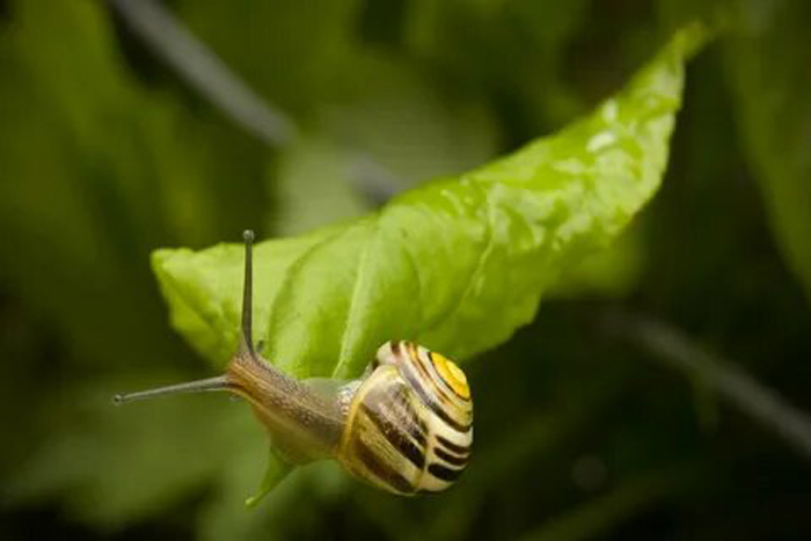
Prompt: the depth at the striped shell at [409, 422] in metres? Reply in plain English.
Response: Maybe 0.282 metres.

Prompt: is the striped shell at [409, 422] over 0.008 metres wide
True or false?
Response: true

